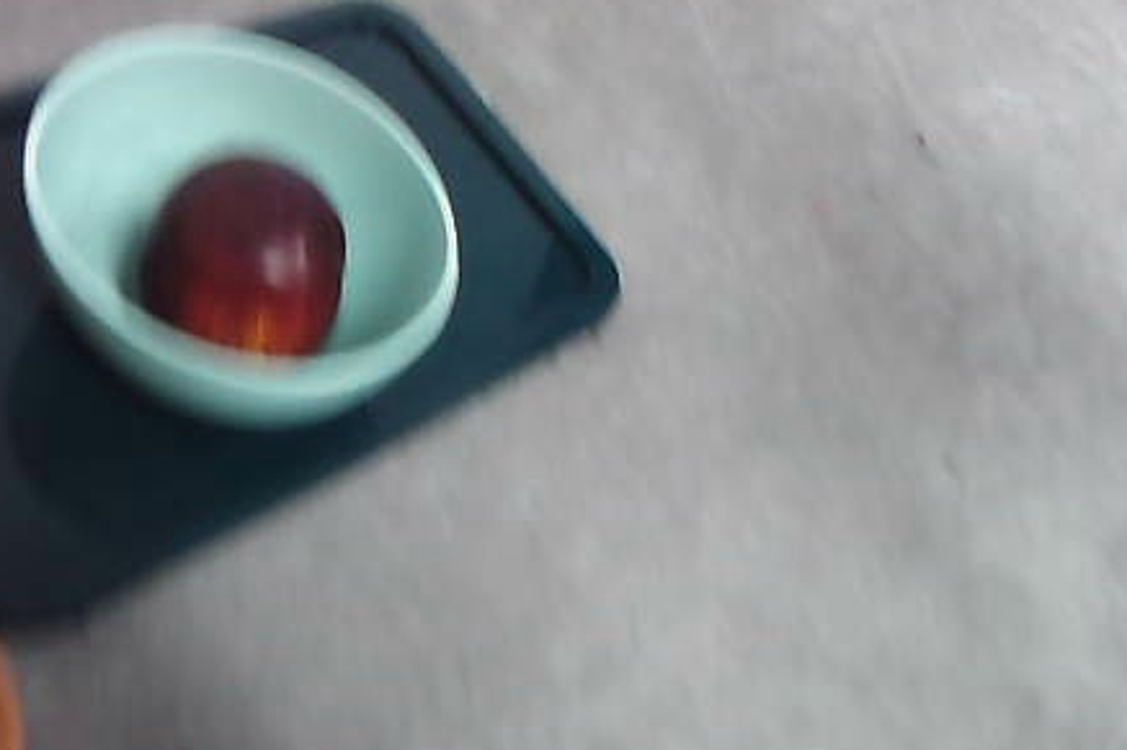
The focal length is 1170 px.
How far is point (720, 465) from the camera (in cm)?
44.5
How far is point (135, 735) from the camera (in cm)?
31.4
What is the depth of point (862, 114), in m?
0.59
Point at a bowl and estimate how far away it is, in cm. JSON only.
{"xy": [380, 166], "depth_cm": 37.8}
